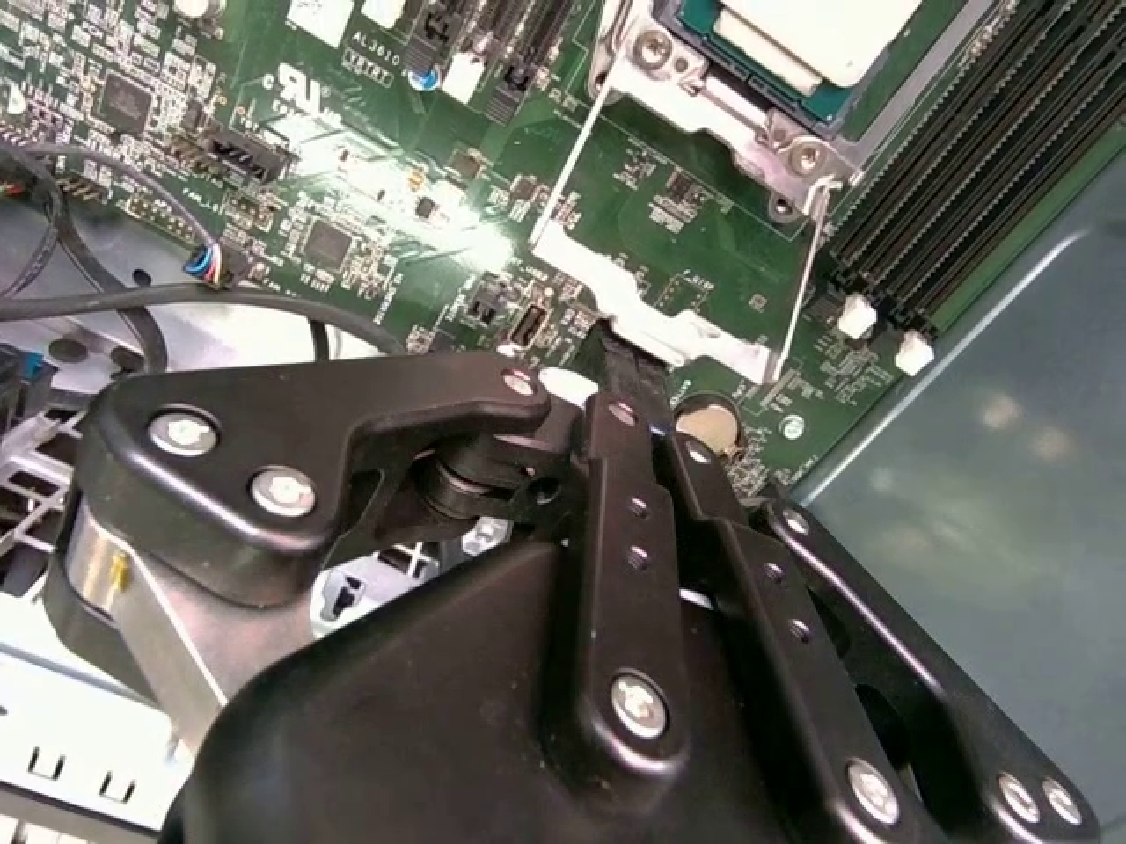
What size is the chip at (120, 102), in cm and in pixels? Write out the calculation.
Actual size ≈ 1.2 cm
Endpoints: (100, 97), (149, 111)
Size in pixels = √((149 − 100)² + (111 − 97)²) = 51 px
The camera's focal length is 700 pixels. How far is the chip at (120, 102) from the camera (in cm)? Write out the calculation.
Distance from the camera = focal length × actual size / size in pixels = 700 × 1.2 / 51 = 16.5 cm
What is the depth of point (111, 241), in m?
0.207
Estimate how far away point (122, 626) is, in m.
0.073
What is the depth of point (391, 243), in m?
0.192
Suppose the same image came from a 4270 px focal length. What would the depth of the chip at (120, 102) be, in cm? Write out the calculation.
Distance from the camera = focal length × actual size / size in pixels = 4270 × 1.2 / 51 = 100.5 cm
